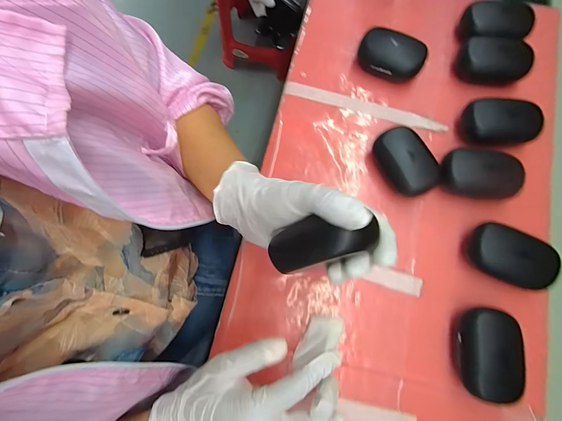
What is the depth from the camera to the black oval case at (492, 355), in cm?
28.0
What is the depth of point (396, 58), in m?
0.349
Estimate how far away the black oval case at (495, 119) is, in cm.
33.3
